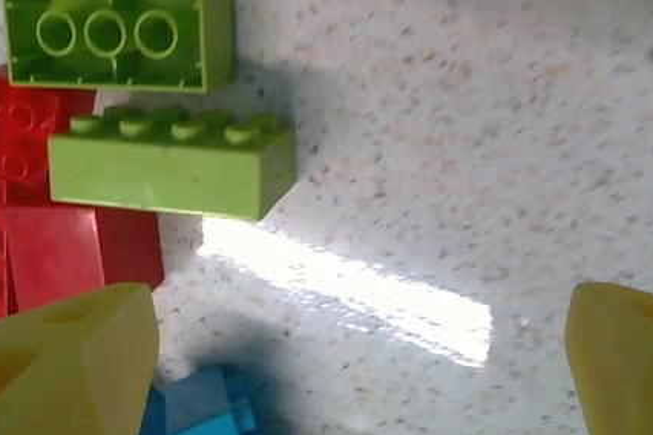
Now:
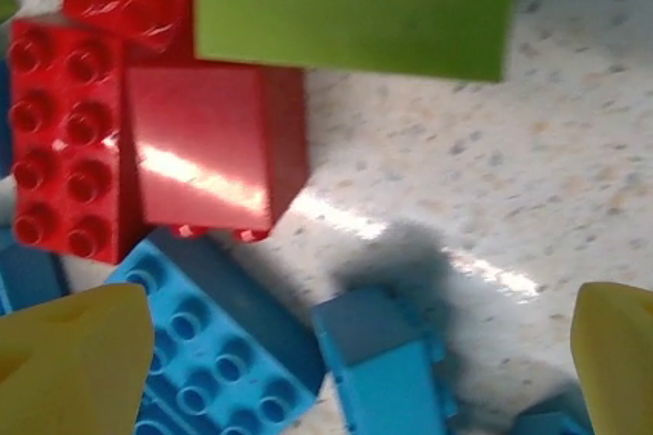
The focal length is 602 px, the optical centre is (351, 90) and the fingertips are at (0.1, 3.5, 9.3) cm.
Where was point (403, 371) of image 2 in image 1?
out of view
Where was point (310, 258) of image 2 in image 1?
[169, 344]
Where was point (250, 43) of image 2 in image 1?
[86, 191]
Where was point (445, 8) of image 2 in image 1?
[217, 168]
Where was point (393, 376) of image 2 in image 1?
out of view
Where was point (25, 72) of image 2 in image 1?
out of view
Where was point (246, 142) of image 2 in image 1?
[89, 262]
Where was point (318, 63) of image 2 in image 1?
[136, 205]
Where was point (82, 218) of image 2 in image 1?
out of view
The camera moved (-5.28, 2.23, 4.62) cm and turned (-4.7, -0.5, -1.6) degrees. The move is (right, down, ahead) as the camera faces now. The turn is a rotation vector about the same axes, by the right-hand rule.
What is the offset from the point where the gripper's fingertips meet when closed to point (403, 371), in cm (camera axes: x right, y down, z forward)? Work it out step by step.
In image 1: out of view, so can't triangulate
Depth by eye: about 13.8 cm
Right of the camera = (x - centre x) * depth / focal length = (403 - 351) * 13.8 / 602 = 1.2 cm
Down from the camera = (y - centre y) * depth / focal length = (371 - 90) * 13.8 / 602 = 6.4 cm
From the fingertips = (right, down, depth) - fingertips = (1.2, 6.4, 13.8) - (0.1, 3.5, 9.3) = (1.1, 2.9, 4.5) cm
Between the fingers? no
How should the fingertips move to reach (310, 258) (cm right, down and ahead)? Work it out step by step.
In image 1: (169, 344)
Lens distortion: small
Without the rotation = (169, 344) rotated by (4.7, 0.5, 1.6) degrees = (174, 282)
Parallax in x = 174 - 310 = -136 px
Pixels from centre = 174 - 351 = -177 px
Depth = (focal length * move right - pixels from centre * move ahead) / parallax = (602 * (-5.28) - (-177) * 4.62) / (-136) = (-3178.56 - (-817.74)) / (-136) = -2360.82 / (-136) = 17.4 cm
Right of the camera = (x - centre x) * depth / focal length = (310 - 351) * 17.4 / 602 = -1.2 cm
Down from the camera = (y - centre y) * depth / focal length = (258 - 90) * 17.4 / 602 = 4.9 cm
From the fingertips = (right, down, depth) - fingertips = (-1.2, 4.9, 17.4) - (0.1, 3.5, 9.3) = (-1.3, 1.4, 8.1) cm
Between the fingers? no
